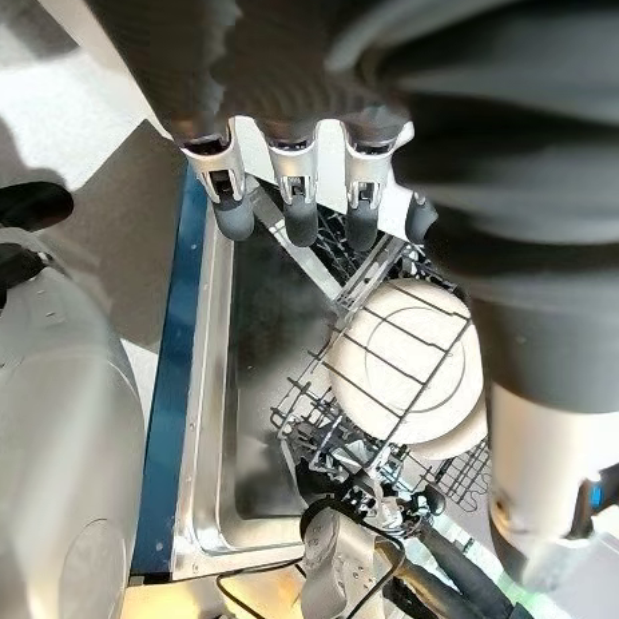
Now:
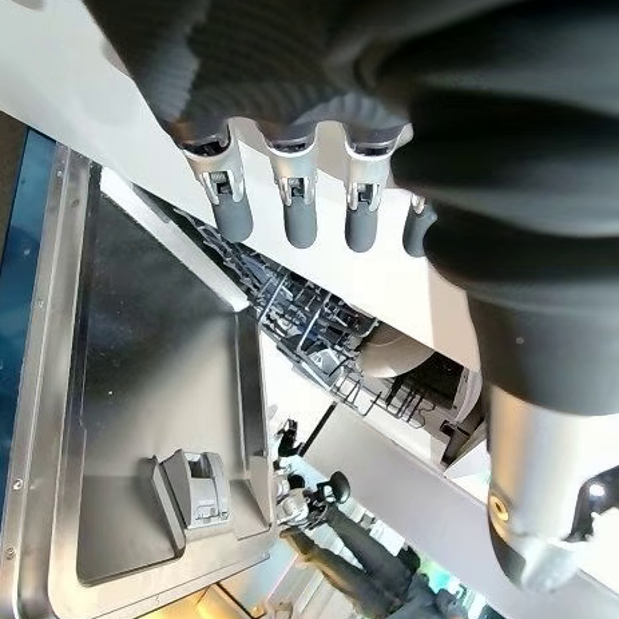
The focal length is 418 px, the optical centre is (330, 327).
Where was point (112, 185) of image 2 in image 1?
hidden
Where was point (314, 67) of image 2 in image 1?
on the gripper
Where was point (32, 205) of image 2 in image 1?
[195, 210]
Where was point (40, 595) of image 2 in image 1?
[210, 518]
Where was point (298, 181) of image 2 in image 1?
on the gripper
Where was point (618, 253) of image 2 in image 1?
on the gripper
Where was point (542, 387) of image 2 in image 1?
on the gripper
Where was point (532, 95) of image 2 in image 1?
on the gripper
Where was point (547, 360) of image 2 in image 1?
on the gripper
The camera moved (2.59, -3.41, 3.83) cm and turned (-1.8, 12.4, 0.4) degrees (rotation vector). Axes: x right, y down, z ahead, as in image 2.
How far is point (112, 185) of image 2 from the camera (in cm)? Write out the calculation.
Same point in image 1: hidden, so can't triangulate
Estimated depth ~ 48.6 cm
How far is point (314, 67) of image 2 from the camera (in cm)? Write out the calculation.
Same point in image 1: it moves with the camera, so can't triangulate
Estimated depth ~ 6.7 cm
